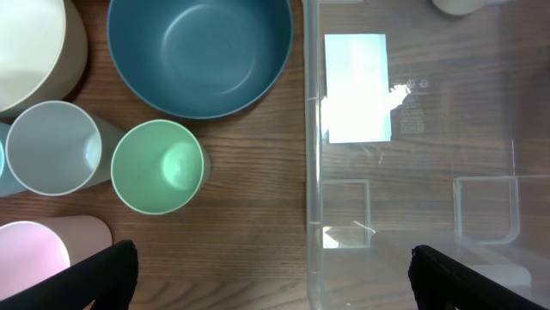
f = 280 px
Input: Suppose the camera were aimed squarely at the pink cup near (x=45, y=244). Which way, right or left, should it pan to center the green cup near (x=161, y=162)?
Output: right
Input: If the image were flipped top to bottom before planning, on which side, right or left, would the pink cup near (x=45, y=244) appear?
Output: left
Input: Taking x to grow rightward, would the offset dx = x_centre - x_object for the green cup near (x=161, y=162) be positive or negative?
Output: positive
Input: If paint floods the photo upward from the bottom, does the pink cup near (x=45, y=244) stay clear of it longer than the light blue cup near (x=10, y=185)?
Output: no
